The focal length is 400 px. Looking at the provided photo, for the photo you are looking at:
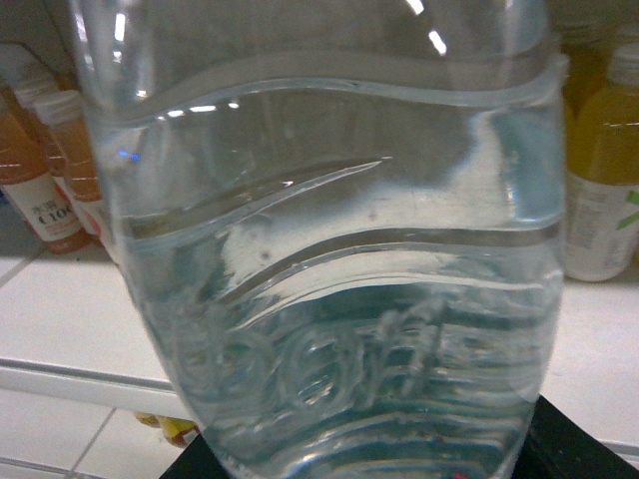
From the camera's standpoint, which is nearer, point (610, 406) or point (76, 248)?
point (610, 406)

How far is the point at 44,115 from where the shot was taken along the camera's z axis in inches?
13.65

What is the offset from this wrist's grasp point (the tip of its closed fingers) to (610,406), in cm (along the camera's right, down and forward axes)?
(18.4, 8.5, 17.1)

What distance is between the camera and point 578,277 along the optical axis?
0.336 m

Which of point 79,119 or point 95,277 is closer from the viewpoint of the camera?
point 79,119

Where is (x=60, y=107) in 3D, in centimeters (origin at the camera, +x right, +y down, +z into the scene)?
(-22.7, -12.0, 34.0)

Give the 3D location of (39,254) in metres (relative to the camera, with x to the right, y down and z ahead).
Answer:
(-0.381, 0.009, 0.530)

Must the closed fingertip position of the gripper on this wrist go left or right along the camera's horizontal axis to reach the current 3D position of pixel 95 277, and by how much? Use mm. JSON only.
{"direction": "left", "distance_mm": 285}

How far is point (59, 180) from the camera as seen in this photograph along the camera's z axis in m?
0.460

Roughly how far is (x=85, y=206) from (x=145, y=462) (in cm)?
41.4

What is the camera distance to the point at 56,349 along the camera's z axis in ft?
1.278

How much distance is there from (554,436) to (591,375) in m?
0.279

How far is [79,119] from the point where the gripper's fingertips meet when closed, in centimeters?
35.9

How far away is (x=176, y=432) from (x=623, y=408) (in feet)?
1.748

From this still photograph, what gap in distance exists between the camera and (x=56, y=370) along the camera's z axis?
376 millimetres

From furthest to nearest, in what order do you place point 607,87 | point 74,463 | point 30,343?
1. point 74,463
2. point 30,343
3. point 607,87

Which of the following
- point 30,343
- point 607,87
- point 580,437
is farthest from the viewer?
point 30,343

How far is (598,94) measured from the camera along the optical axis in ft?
0.892

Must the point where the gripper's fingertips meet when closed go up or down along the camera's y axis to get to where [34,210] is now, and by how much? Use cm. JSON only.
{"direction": "up", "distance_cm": 6.9}

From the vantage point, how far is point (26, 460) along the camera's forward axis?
633 mm

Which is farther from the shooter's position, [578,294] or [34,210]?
[34,210]

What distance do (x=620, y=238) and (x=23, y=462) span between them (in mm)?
848

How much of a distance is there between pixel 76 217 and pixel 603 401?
1.907 ft

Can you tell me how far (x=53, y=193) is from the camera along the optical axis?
18.98 inches

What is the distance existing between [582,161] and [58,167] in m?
0.513

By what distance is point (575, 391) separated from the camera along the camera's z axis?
282mm

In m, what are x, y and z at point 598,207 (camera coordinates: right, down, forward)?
(0.199, -0.030, 0.292)
